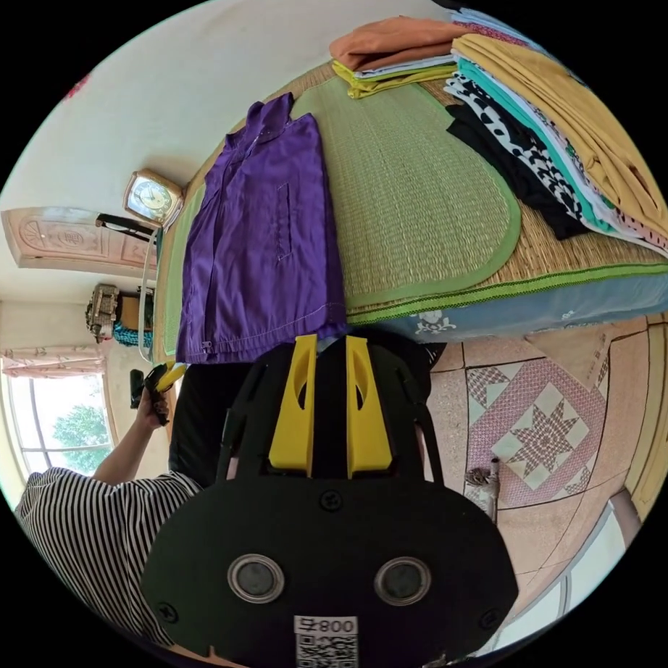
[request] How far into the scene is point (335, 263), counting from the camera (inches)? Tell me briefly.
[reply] Along the camera's viewing axis, point (335, 263) is 8.5 inches out.
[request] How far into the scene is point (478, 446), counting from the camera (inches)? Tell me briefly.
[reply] Along the camera's viewing axis, point (478, 446) is 19.3 inches out.
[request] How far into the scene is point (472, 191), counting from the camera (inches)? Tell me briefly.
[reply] Along the camera's viewing axis, point (472, 191) is 5.7 inches out.
